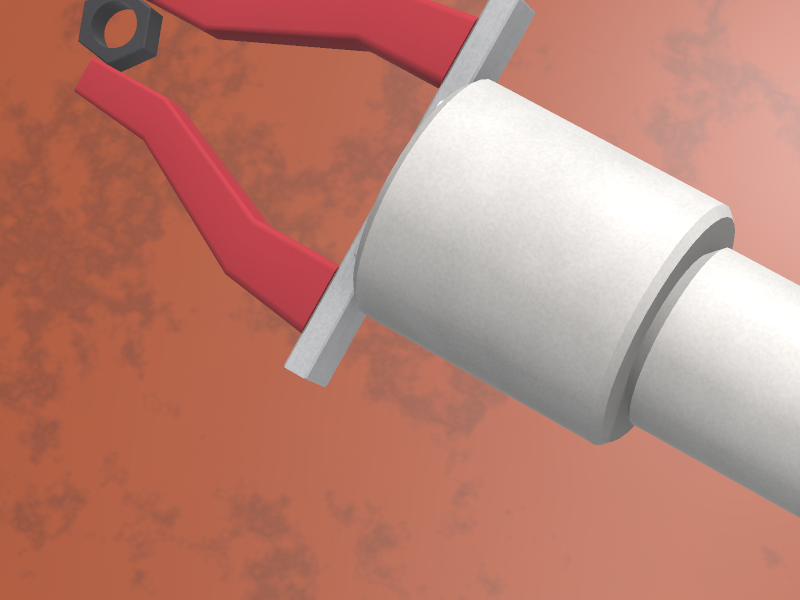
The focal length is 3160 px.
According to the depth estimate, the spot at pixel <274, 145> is 2.0 m from the camera.
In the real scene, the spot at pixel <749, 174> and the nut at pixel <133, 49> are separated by 1.3 m, point to point.
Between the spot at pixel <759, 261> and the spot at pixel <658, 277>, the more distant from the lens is the spot at pixel <759, 261>.
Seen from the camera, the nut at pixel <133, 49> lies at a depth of 0.7 m.
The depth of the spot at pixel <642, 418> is 0.7 m.
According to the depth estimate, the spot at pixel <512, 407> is 2.0 m from the camera.
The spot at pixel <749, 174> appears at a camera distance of 2.0 m.
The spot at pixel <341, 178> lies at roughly 2.0 m from the camera.
